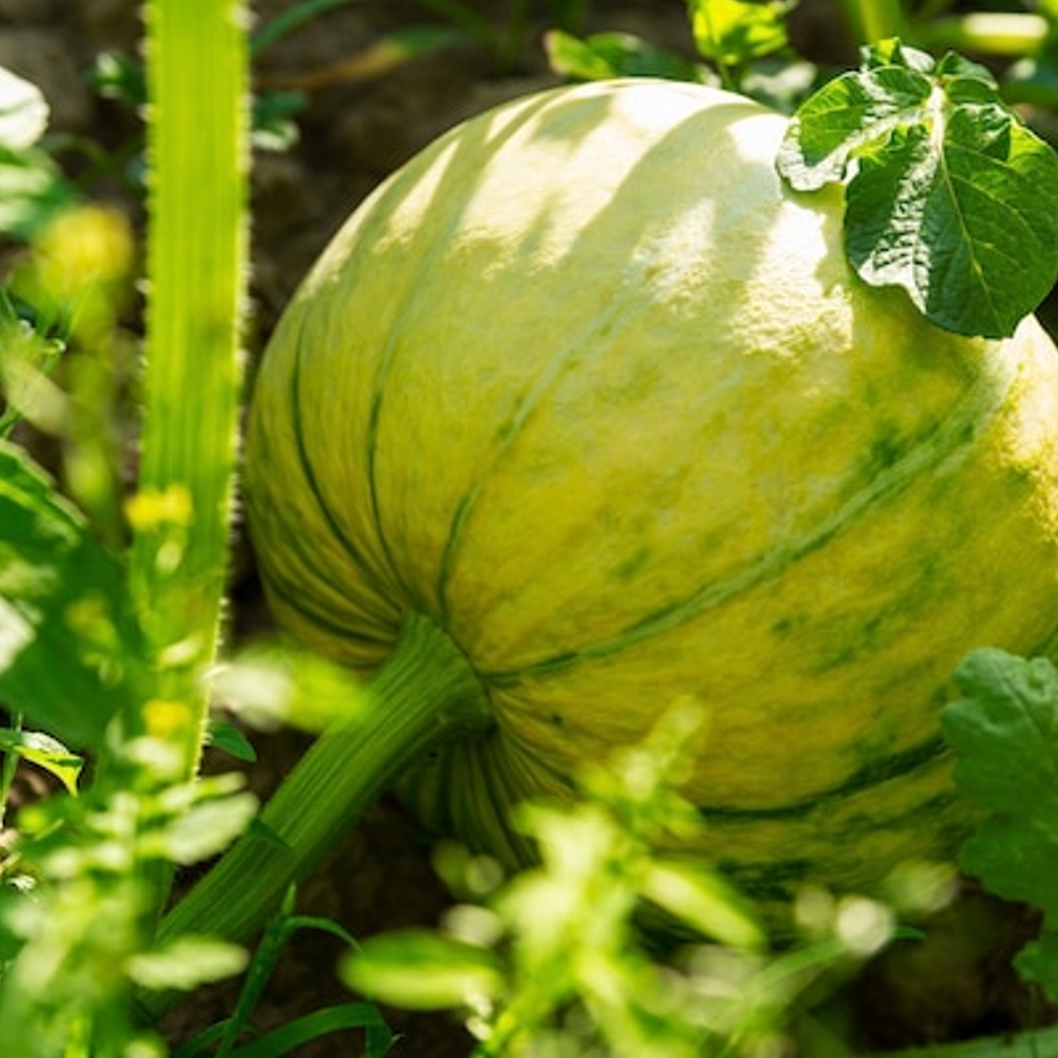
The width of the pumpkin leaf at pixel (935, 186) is 6.1 cm.
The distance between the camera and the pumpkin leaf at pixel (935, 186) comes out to 83.6 cm.
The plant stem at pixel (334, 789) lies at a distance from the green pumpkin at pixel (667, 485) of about 12.6 cm.
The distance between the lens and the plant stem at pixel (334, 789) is 83.9 cm.
